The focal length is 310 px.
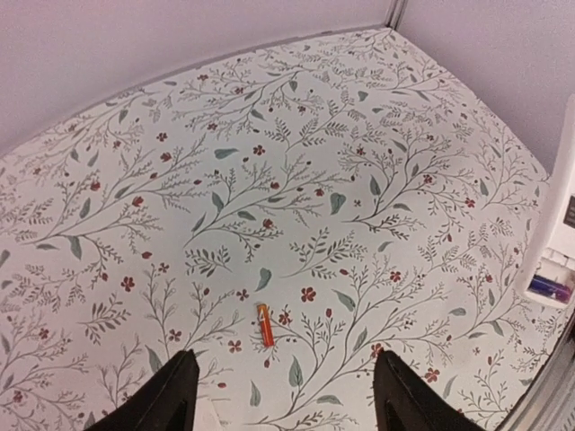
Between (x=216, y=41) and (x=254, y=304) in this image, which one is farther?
(x=216, y=41)

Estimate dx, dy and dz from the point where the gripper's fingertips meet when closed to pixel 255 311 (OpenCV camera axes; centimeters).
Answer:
(-3.0, 5.0, 20.9)

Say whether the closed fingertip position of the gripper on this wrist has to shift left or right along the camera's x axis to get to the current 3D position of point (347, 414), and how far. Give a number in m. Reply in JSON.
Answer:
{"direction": "right", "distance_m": 0.062}

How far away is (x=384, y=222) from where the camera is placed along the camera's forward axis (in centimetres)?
36.5

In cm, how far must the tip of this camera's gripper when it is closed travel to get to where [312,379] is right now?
21.3

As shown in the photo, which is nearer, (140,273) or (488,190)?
(140,273)

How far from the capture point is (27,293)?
0.276 m

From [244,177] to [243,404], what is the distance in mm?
262

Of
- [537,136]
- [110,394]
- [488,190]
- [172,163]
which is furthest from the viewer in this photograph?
[537,136]

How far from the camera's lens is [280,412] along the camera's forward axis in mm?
252

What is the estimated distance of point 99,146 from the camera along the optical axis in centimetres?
39.0

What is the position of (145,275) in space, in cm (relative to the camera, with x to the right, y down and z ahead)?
(-15.2, 7.1, 30.9)

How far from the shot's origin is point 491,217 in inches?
15.17

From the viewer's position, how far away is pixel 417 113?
1.570 ft

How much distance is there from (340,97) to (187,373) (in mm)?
475

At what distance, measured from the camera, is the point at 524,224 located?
0.386 meters

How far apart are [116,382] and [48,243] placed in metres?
0.197

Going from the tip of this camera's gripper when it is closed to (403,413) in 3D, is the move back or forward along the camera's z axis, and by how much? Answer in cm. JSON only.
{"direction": "back", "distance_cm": 2.6}

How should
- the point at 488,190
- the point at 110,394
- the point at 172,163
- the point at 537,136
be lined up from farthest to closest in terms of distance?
the point at 537,136 > the point at 488,190 > the point at 172,163 > the point at 110,394

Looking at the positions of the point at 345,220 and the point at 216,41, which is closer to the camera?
the point at 345,220

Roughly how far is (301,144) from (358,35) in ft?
1.263

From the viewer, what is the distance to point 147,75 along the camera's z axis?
0.475 meters

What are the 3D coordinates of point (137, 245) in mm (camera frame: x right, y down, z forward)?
(-170, 40, 324)

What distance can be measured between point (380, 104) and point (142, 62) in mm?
416

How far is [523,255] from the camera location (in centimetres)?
35.9

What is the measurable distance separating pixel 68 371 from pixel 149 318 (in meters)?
0.119

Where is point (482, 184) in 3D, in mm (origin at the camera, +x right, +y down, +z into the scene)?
(311, -41, 415)
